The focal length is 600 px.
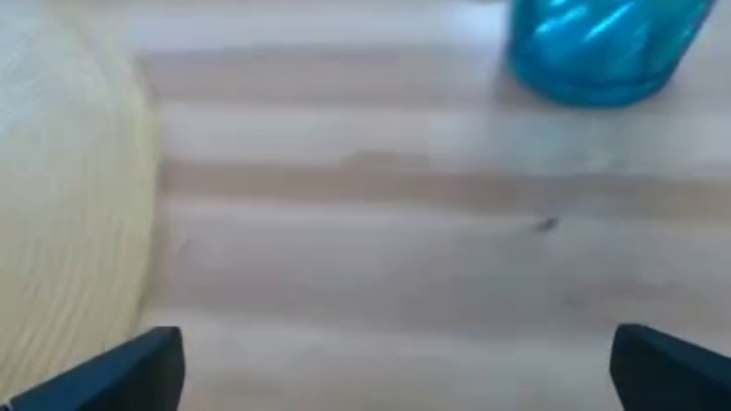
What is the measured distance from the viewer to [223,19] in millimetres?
265

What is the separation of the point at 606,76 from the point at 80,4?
236mm

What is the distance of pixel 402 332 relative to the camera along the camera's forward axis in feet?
0.579

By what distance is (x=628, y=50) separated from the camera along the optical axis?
196 mm

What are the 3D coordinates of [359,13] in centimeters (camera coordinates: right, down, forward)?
(-0.2, -8.0, 25.7)

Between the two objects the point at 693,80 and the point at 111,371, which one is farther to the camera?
the point at 693,80

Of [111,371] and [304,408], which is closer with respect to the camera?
[111,371]

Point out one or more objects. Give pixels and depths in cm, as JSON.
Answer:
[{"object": "cup", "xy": [617, 13], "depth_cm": 18.7}]

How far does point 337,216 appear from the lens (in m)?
0.203

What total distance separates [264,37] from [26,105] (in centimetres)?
10.4

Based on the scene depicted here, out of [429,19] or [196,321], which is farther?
[429,19]

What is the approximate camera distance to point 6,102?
0.253 meters

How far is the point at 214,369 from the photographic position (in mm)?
176

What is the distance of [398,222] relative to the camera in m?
0.198

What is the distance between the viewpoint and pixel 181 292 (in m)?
0.193

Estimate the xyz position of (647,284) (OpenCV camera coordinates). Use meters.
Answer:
(0.084, 0.024, 0.177)

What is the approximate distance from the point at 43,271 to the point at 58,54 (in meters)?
0.113

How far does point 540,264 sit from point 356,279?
5.7 centimetres
